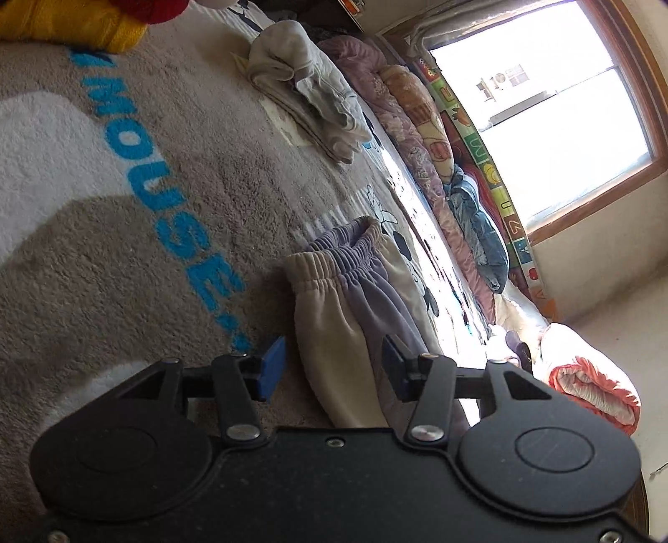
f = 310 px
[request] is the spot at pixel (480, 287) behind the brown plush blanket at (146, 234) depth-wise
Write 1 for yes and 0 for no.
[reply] 1
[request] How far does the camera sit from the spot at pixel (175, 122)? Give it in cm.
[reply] 16.3 centimetres.
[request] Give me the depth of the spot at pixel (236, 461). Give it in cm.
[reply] 5.1 centimetres.
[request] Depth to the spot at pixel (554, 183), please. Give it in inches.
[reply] 61.3 inches.
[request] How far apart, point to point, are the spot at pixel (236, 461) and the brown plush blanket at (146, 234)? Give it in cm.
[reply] 11.0 centimetres.
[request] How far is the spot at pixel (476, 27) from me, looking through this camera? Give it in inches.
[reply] 46.0 inches.
